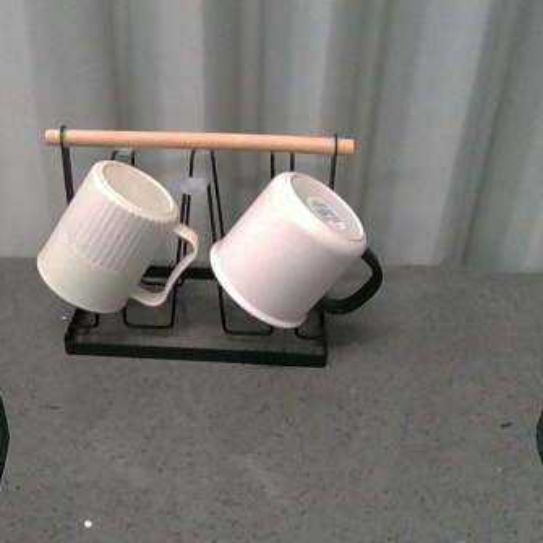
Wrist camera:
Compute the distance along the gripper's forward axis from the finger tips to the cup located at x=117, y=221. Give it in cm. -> 35 cm.
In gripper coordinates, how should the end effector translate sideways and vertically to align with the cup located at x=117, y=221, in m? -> 0.07 m left, 0.14 m down.
